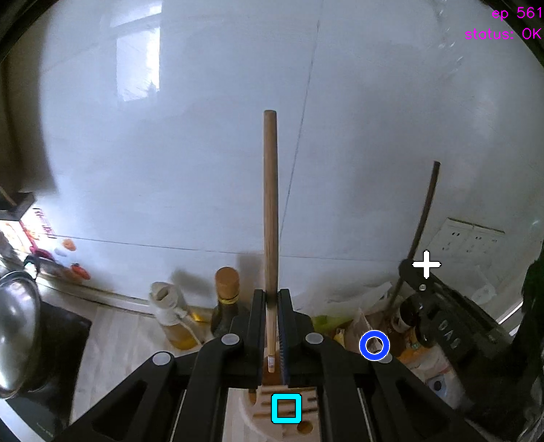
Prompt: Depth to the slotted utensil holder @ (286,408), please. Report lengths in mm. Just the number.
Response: 189

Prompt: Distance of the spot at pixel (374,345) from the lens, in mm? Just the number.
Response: 288

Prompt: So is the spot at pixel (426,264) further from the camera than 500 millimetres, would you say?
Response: no

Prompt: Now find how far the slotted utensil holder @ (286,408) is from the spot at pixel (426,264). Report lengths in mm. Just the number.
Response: 361

